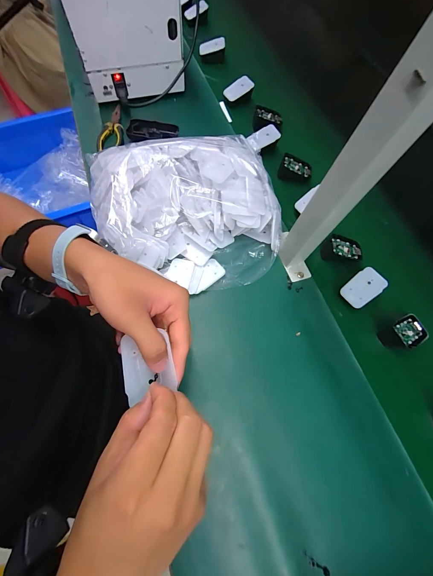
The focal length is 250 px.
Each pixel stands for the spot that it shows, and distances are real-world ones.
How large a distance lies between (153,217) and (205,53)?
0.608 meters

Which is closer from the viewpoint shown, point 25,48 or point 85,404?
point 85,404

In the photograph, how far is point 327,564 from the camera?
0.327 meters

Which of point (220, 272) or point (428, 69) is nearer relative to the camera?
point (428, 69)

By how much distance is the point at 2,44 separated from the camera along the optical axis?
3.250 ft

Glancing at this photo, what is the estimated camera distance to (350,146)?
0.257m

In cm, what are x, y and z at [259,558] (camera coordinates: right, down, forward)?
(5.0, 32.8, 32.5)

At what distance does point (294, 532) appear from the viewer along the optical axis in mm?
334

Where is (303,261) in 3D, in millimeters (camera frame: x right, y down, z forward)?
(154, -52, 463)

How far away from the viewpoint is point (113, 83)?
0.541 metres

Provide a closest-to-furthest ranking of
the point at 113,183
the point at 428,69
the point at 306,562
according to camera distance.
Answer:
the point at 428,69
the point at 306,562
the point at 113,183

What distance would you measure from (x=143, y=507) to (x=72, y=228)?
0.786 ft

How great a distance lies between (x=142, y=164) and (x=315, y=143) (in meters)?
0.704

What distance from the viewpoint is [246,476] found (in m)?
0.354

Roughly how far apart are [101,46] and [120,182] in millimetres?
335

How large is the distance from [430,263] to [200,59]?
2.525 feet

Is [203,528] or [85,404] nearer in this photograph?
[203,528]

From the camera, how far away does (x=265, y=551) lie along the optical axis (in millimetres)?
328

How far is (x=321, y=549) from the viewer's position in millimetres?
329

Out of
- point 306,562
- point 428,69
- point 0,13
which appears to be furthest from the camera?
point 0,13

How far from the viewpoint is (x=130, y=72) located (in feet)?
1.742

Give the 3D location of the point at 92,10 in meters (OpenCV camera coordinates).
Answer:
(-0.236, -0.530, 0.438)

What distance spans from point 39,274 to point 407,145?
1.312 ft
